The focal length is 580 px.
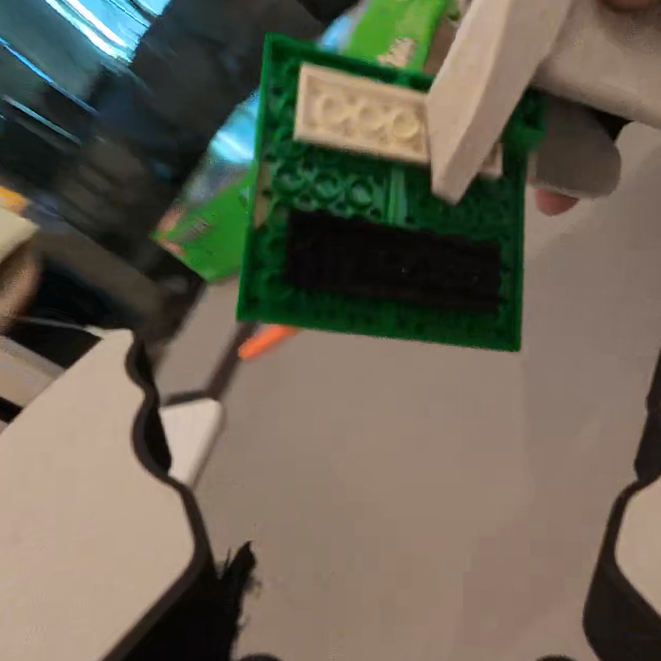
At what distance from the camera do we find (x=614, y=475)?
179 mm

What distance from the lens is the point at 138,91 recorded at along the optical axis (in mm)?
4360

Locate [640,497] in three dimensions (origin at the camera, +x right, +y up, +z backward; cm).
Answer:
(4.4, -2.3, -7.4)

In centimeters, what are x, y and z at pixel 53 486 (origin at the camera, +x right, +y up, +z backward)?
(-3.7, -2.2, -8.5)

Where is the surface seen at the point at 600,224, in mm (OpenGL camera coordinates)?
(127, 49, -253)

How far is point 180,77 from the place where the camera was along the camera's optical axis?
4.20 meters

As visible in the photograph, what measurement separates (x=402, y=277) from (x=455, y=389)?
0.15 meters

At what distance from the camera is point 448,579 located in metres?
0.21

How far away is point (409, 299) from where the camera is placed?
12.6 cm

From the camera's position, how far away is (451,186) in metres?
0.12

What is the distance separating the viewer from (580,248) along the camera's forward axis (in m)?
0.26

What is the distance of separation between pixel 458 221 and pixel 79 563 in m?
0.10

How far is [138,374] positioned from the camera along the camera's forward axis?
0.12 meters

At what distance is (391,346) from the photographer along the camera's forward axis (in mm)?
326
